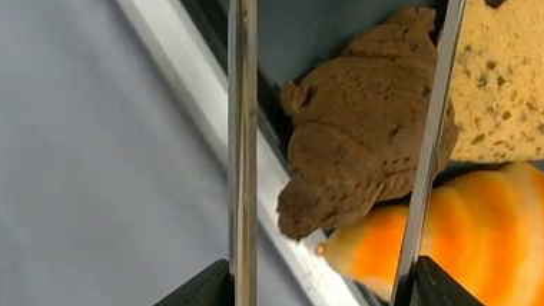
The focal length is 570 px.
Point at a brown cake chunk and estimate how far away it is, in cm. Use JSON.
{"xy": [355, 136], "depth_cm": 21.9}
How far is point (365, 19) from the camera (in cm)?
26.9
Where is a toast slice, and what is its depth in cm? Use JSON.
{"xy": [541, 70], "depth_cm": 26.5}
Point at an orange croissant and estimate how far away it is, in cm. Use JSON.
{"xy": [498, 243], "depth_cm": 24.0}
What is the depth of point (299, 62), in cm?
26.5
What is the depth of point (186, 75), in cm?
25.9
